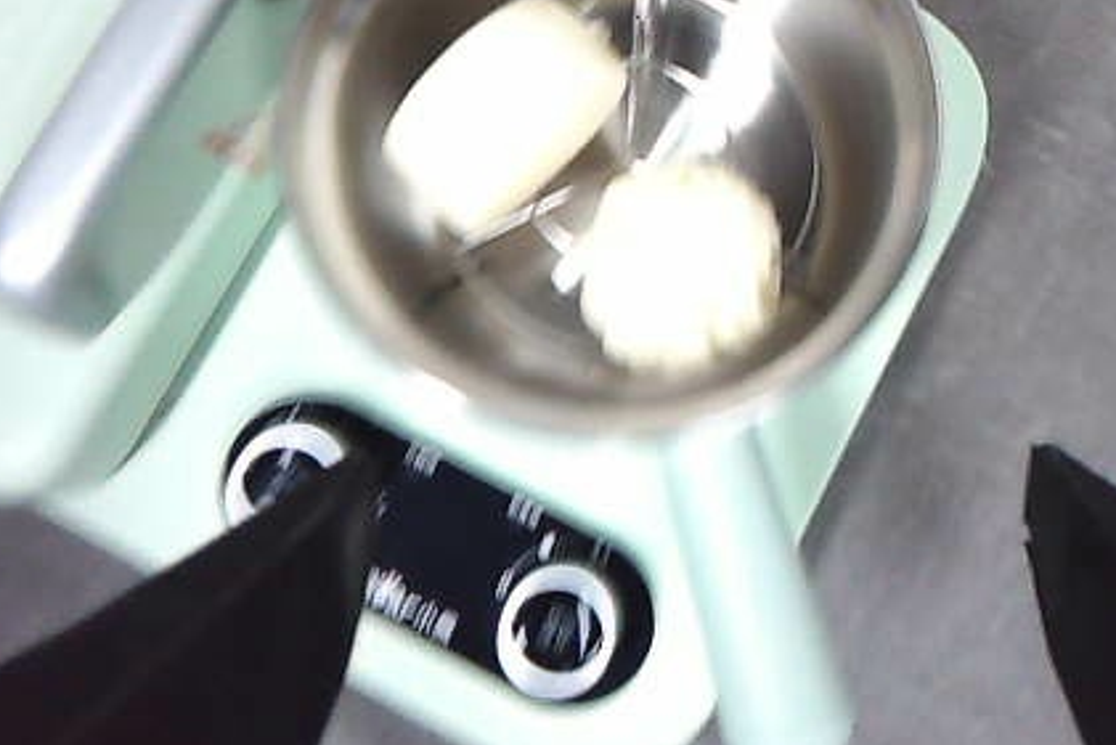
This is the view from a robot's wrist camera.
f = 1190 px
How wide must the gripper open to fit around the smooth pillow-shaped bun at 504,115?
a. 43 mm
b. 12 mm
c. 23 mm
a

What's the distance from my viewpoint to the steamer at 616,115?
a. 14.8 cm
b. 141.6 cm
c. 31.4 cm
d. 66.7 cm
c

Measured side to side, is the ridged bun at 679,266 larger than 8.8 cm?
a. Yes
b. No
b

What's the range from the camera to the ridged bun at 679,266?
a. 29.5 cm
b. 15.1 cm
a

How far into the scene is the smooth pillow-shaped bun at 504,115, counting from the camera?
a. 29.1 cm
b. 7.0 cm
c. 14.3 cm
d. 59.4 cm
a

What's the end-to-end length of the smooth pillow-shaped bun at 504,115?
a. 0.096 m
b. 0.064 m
b

